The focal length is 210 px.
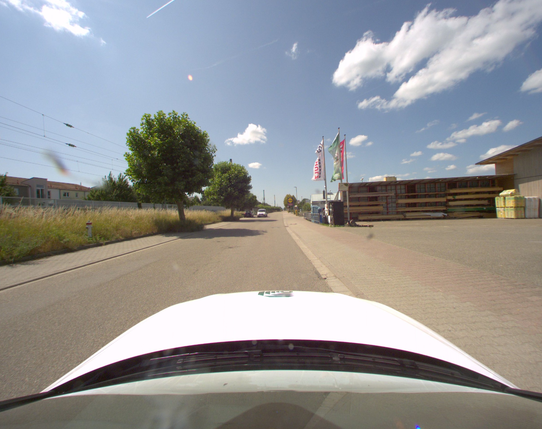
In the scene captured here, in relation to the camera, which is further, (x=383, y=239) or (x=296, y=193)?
(x=296, y=193)

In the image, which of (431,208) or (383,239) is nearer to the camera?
(383,239)

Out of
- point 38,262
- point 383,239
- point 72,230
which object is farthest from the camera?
point 72,230

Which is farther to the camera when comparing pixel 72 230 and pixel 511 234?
pixel 511 234

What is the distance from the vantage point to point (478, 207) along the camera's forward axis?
30.1 meters

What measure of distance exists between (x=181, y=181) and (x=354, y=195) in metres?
25.8

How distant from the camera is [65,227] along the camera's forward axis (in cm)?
911

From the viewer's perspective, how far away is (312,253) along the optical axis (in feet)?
24.9

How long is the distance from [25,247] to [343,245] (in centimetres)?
1069

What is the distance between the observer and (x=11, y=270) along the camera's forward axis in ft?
19.3

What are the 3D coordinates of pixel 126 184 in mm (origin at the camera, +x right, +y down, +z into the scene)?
(-28596, -5932, 42135)

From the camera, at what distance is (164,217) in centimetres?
1854

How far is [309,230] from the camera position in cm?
1507

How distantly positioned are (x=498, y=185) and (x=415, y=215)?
40.1ft

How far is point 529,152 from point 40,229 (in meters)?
45.5

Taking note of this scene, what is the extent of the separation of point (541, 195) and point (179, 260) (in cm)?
3973

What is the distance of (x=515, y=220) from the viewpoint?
75.9 ft

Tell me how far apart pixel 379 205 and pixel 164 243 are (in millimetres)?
32050

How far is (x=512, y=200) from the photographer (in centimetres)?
2576

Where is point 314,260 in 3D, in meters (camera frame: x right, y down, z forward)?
(1.32, 1.38, 6.45)

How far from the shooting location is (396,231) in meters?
12.3

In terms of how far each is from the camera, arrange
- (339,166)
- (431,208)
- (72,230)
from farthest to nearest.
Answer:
(431,208) → (339,166) → (72,230)

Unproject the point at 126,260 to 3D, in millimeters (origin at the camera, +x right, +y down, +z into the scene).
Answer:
(-4665, 1468, 6911)
